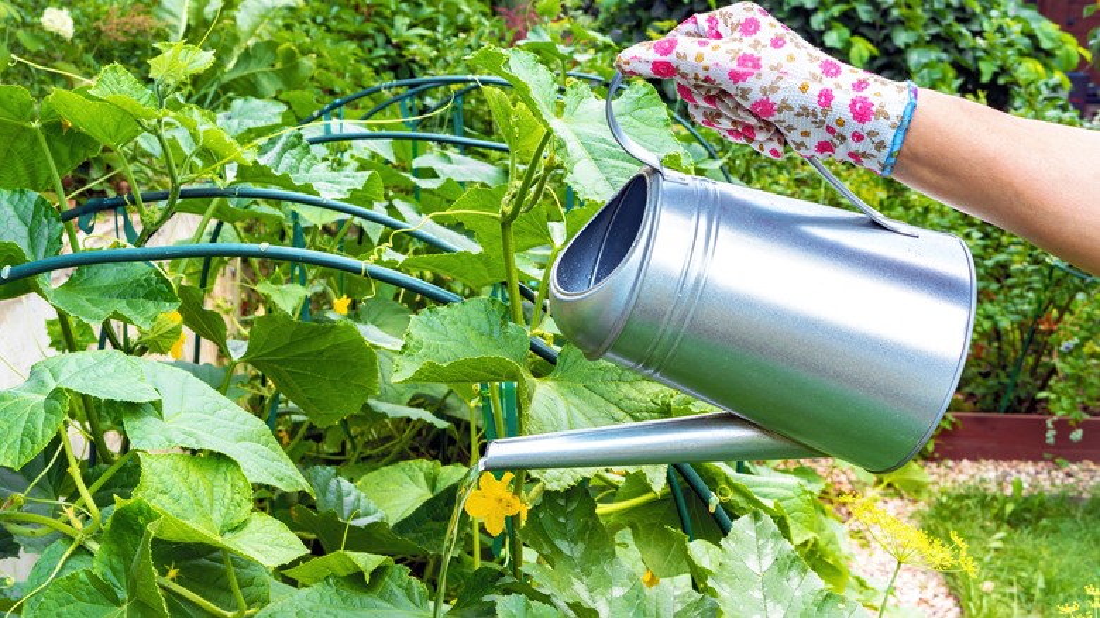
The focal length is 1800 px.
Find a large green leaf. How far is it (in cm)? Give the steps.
Position in the image: (587, 123)
Endpoints: (474, 55), (686, 160)
Span in the image = sqrt((686 - 474)^2 + (160 - 55)^2) = 237 px
Real span: about 19.8 cm
Depth = focal length * real span / span in the image = 1800 * 19.8 / 237 = 150.4 cm
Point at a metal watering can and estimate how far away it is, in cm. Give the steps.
Position in the image: (756, 323)
Endpoints: (553, 315), (968, 336)
Span in the image = sqrt((968 - 553)^2 + (336 - 315)^2) = 416 px
Real span: about 28.7 cm
Depth = focal length * real span / span in the image = 1800 * 28.7 / 416 = 124.2 cm
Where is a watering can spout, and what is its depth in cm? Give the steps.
Position in the image: (645, 446)
Endpoints: (481, 460), (817, 452)
Span in the image = sqrt((817 - 481)^2 + (460 - 452)^2) = 336 px
Real span: about 23.4 cm
Depth = focal length * real span / span in the image = 1800 * 23.4 / 336 = 125.4 cm
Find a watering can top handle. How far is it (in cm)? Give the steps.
Position in the image: (813, 161)
Endpoints: (609, 122), (917, 234)
Span in the image = sqrt((917 - 609)^2 + (234 - 122)^2) = 328 px
Real span: about 23.0 cm
Depth = focal length * real span / span in the image = 1800 * 23.0 / 328 = 126.2 cm
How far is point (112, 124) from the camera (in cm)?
159.2
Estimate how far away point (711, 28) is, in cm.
132.7
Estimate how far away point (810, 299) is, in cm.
123.3
